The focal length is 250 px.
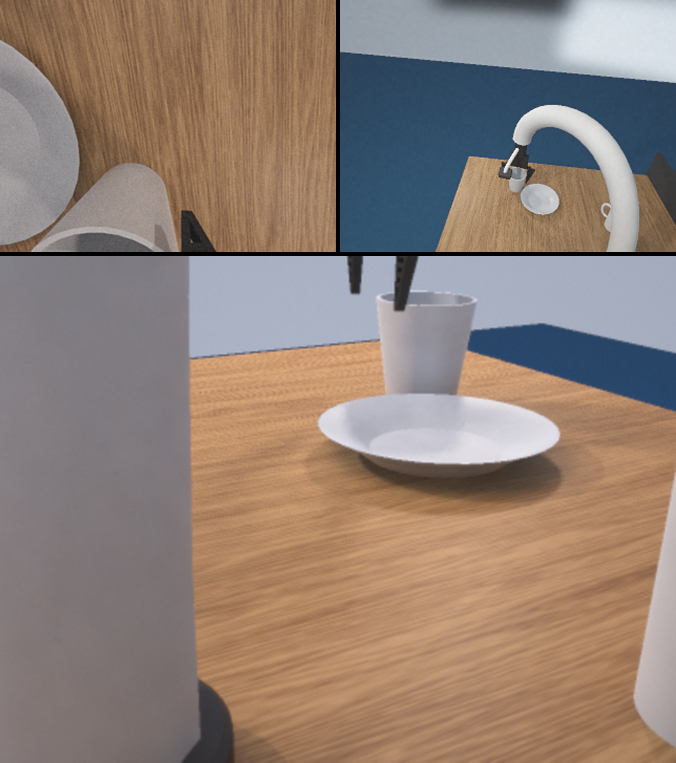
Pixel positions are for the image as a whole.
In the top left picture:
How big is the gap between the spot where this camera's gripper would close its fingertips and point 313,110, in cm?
16.9

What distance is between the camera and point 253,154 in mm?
193

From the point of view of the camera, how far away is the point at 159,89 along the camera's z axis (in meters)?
0.179

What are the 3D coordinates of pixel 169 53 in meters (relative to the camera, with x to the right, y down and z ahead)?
(0.001, -0.051, 0.172)

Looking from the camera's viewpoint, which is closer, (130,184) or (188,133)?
(130,184)

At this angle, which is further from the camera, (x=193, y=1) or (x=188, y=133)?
(x=188, y=133)

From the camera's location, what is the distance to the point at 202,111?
0.602 ft

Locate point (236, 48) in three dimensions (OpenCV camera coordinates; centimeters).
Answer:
(4.8, -5.4, 17.0)

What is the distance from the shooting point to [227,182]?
0.657 ft

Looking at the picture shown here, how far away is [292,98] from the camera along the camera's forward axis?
180 mm

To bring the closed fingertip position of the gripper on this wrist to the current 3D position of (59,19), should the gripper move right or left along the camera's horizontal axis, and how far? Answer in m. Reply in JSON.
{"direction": "left", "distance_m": 0.039}

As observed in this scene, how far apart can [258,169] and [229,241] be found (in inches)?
2.84

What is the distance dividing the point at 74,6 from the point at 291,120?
175 millimetres

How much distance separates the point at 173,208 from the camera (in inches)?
8.20

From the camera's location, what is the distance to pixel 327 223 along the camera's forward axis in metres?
0.210

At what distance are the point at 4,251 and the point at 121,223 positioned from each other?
18.5cm

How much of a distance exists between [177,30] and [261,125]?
0.306 feet

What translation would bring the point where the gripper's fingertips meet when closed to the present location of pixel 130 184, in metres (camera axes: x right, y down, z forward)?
(0.011, -0.001, 0.049)

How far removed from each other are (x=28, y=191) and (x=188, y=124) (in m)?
0.139

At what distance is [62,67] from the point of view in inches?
6.94

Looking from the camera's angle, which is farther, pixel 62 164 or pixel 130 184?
pixel 62 164

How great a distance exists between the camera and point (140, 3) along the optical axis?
6.43 inches

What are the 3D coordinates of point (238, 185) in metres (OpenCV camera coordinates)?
(0.058, 0.049, 0.201)

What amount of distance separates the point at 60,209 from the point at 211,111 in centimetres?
13.5
